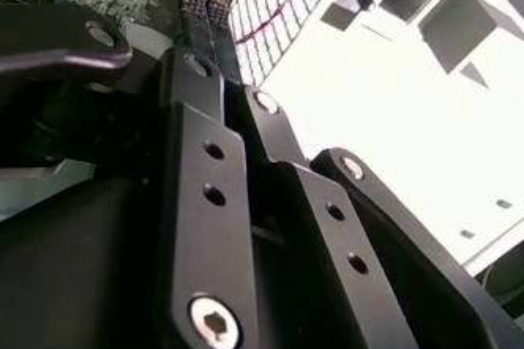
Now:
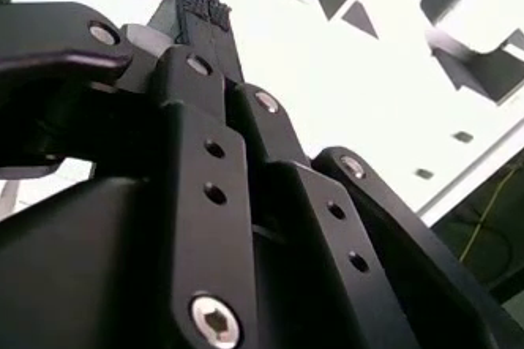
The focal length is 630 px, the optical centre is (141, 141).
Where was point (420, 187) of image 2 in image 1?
[499, 215]
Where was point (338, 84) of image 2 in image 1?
[435, 124]
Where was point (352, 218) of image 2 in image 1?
on the gripper
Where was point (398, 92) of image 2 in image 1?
[489, 131]
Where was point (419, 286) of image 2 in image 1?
on the gripper
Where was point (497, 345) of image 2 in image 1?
on the gripper
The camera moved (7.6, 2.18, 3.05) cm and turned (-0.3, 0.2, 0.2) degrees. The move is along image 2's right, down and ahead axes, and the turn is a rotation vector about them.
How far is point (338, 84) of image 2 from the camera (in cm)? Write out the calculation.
Same point in image 1: (435, 124)
Lens distortion: small
Corrected for the turn = (435, 124) rotated by (0.3, -0.2, -0.2) degrees = (432, 120)
Disparity in x = 432 - 338 = 94 px
Pixels from centre = 432 - 141 = 291 px
Depth = (focal length * move right - pixels from centre * move ahead) / disparity = (630 * 7.6 - 291 * 3.05) / 94 = (4788 - 887.55) / 94 = 3900.45 / 94 = 41.5 cm
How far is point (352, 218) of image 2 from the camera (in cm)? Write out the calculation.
Same point in image 1: it moves with the camera, so can't triangulate
Depth: about 10.5 cm
